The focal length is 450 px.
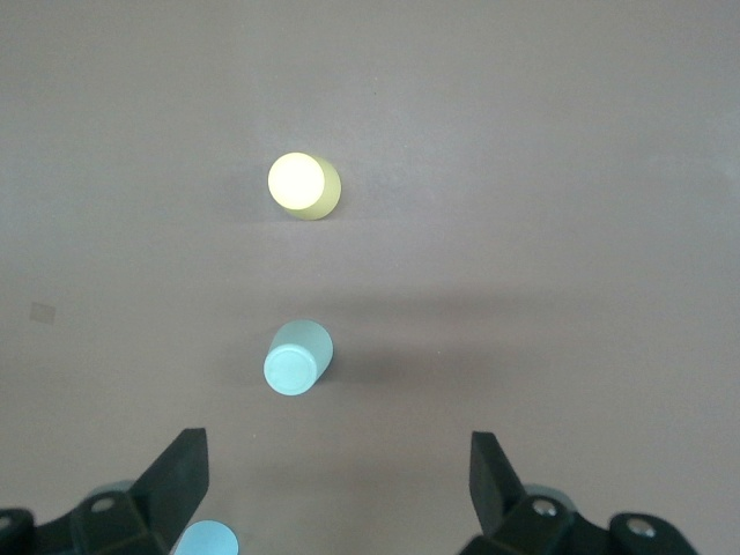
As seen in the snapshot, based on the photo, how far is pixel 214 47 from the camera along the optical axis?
0.508m

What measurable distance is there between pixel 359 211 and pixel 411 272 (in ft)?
0.313

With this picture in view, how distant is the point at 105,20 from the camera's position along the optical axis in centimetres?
50.6

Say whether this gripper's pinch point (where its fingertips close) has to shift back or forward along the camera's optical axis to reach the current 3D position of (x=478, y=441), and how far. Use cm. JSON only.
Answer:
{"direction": "back", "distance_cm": 1.8}

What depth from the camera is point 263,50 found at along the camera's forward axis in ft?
1.666

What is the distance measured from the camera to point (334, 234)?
0.533m

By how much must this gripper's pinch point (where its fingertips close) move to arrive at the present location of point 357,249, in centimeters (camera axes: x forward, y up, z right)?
(37.0, 9.6, -0.7)

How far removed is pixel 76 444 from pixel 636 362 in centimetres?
71.4

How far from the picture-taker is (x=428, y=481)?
56.9cm

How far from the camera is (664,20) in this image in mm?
497

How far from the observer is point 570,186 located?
52.1 centimetres

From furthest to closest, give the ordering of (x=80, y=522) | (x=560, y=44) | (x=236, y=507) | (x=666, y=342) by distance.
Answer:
(x=236, y=507) → (x=666, y=342) → (x=560, y=44) → (x=80, y=522)

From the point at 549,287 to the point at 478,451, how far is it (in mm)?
438

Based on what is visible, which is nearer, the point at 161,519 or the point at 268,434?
the point at 161,519

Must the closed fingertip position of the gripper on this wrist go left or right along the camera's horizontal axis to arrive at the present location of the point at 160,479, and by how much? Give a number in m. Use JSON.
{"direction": "left", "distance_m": 0.046}

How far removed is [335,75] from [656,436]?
1.929ft

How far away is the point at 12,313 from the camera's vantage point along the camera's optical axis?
0.551 m

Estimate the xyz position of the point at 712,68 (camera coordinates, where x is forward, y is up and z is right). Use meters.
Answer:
(0.503, 0.239, 0.385)

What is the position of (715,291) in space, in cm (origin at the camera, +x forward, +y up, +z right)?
(53.3, -1.5, 41.2)

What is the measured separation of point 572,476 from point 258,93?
60.8 centimetres

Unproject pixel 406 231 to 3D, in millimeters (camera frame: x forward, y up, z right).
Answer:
(531, 56, 40)

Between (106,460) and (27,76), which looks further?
(106,460)

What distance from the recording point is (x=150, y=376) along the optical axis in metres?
0.558

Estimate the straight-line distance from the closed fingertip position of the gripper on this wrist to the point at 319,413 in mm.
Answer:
415

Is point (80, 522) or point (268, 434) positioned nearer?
point (80, 522)

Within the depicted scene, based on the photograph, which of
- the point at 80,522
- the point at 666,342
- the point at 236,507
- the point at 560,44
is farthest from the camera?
the point at 236,507

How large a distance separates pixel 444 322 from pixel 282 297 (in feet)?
0.650
